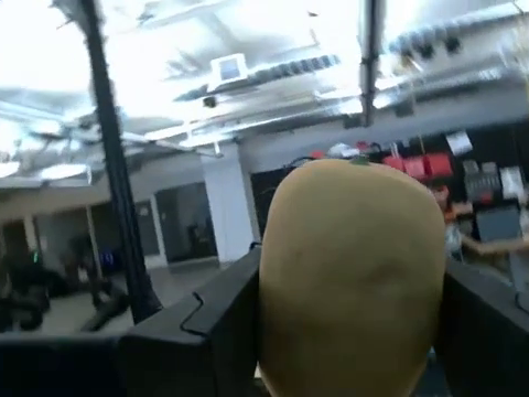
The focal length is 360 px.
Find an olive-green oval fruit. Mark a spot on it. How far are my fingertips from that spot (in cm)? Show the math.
Where the fingertips would meet: at (338, 260), depth ≈ 10.9 cm
Olive-green oval fruit: at (353, 269), depth ≈ 8.4 cm
Ahead = object depth − fingertip depth = 8.4 − 10.9 = -2.5 cm
Right of the fingertips ≈ 0.1 cm
Down from the fingertips ≈ -0.2 cm
Distance = √(ahead² + right² + down²) = √((-2.5)² + 0.1² + (-0.2)²) = 2.5 cm
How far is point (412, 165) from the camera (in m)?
2.17
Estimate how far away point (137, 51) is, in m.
3.50
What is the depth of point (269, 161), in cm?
515.1
